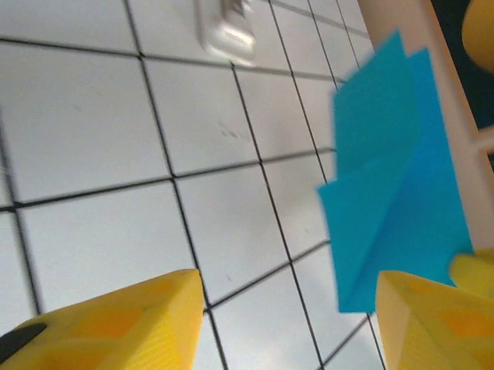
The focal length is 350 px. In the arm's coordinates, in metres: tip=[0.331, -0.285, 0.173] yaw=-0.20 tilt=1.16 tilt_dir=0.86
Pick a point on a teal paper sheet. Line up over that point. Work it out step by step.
Teal paper sheet: at (394, 206)
Where the gripper would land: (64, 310)
Error right in the image ≈ 0.143 m
Error up in the image ≈ 0.067 m
Image right, in the arm's axes = (cos(yaw), sin(yaw)) = (cos(-0.20), sin(-0.20)) = (0.980, -0.199)
Image up, in the arm's axes = (-sin(yaw), cos(yaw)) = (0.199, 0.980)
Move = error right × image right + error up × image up = 0.143 × (0.980, -0.199) + 0.067 × (0.199, 0.980) = (0.153, 0.037) m
Target = tip + move = (0.331, -0.285) + (0.153, 0.037) = (0.484, -0.248) m
Length of the move = √(0.153² + 0.037²) = 0.157 m
Lined up to begin with (within 0.02 m)? 0.157 ≥ 0.02, so no
